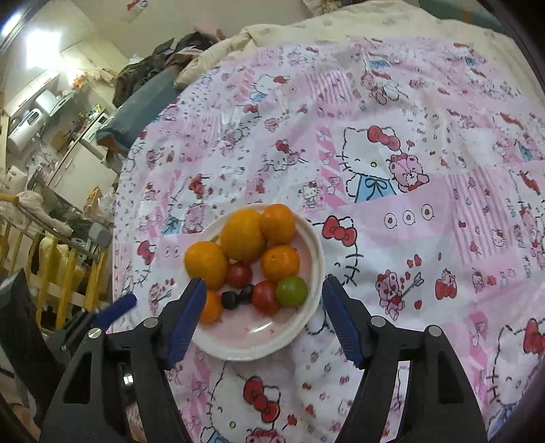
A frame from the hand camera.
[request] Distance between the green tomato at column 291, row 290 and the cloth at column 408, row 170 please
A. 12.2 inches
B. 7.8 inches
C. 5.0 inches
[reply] B. 7.8 inches
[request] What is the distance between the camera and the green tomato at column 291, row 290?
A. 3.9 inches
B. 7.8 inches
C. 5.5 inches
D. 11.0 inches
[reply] B. 7.8 inches
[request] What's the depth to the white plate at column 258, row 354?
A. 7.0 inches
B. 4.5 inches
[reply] A. 7.0 inches
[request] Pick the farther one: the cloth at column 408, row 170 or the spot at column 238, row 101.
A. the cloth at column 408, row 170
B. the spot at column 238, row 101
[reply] B. the spot at column 238, row 101
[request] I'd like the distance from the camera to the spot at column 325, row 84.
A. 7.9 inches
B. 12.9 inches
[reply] B. 12.9 inches
